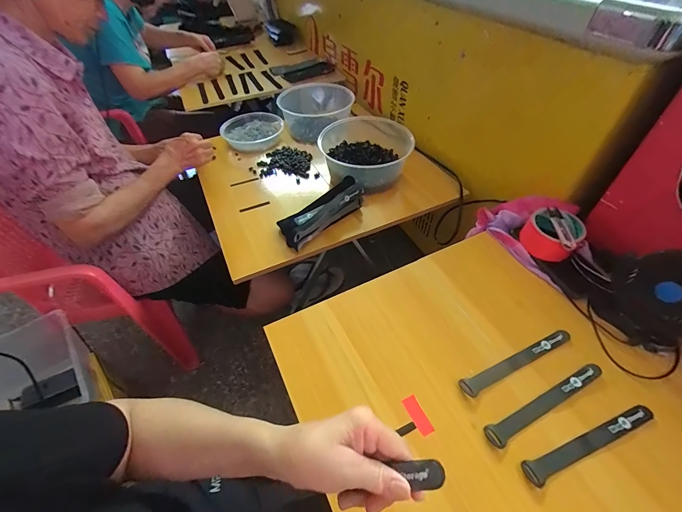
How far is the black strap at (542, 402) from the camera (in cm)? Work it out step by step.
Endpoints: (487, 440), (601, 371)
Real size ≈ 17.3 cm
Size in the image = √((601 - 487)² + (440 - 371)²) = 133 px
Focal length ≈ 320 px
Depth = focal length · real size / size in the image = 320 · 17.3 / 133 = 41.6 cm
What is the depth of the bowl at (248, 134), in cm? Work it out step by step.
Endpoints: (219, 131), (283, 131)
Real size ≈ 19.8 cm
Size in the image = 283 - 219 = 64 px
Depth = focal length · real size / size in the image = 320 · 19.8 / 64 = 99.0 cm
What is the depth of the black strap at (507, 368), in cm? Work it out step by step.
Endpoints: (463, 391), (570, 337)
Real size ≈ 17.0 cm
Size in the image = √((570 - 463)² + (391 - 337)²) = 120 px
Depth = focal length · real size / size in the image = 320 · 17.0 / 120 = 45.3 cm
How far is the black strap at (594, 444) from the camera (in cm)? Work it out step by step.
Endpoints: (525, 476), (653, 413)
Real size ≈ 17.2 cm
Size in the image = √((653 - 525)² + (476 - 413)²) = 143 px
Depth = focal length · real size / size in the image = 320 · 17.2 / 143 = 38.5 cm
